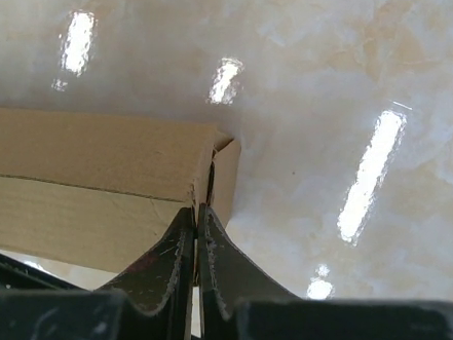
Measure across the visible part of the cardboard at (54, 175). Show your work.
True size ≈ 6.5 cm
Endpoints: (48, 256), (60, 112)
Size in the image = √((60 - 48)² + (256 - 112)²) = 144 px
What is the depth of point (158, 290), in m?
0.08
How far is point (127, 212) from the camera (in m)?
0.15
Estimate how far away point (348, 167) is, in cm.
23.1
